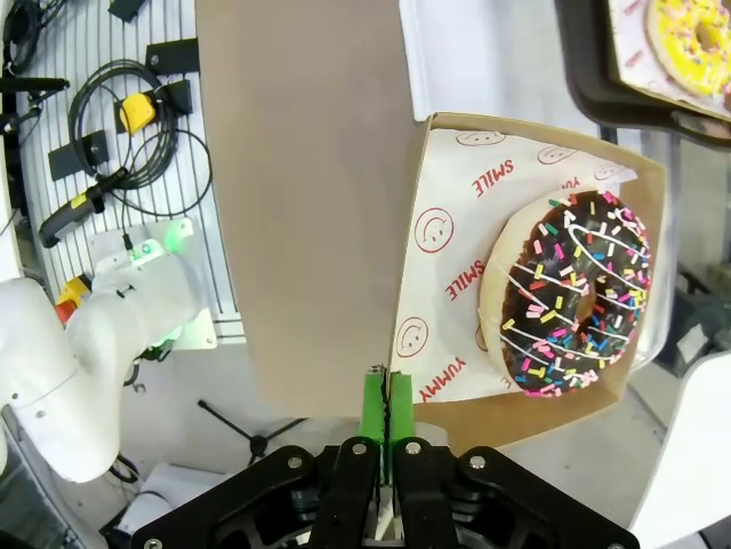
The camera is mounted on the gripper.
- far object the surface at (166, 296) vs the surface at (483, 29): surface at (166, 296)
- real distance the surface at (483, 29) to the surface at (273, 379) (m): 0.538
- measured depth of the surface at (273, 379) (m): 0.578
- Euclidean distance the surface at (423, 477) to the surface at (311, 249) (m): 0.439
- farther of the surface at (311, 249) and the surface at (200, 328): surface at (200, 328)
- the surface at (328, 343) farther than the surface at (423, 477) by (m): 0.463
